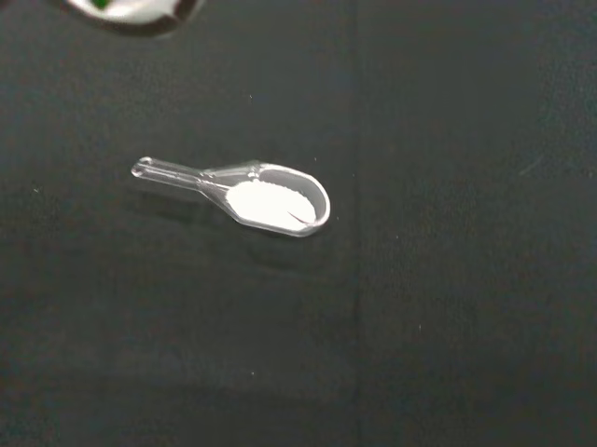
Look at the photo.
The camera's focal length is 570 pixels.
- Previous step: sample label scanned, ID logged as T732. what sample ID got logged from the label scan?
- T732
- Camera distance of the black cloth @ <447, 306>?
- Approximately 0.322 m.
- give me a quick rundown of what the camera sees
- A clear weighing funnel holding white material lies on a dark, cloth-like surface, with its narrow stem pointing left. Part of a white and green object with a dark edge shows at the top left. The rest of the surface is mostly empty apart from a few light specks.
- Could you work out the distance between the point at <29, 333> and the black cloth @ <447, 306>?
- They're about 0.214 m apart.
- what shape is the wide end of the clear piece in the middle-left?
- rounded, like an oval scoop
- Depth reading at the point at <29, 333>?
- Close to 0.258 m.
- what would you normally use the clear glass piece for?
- weighing and transferring powder
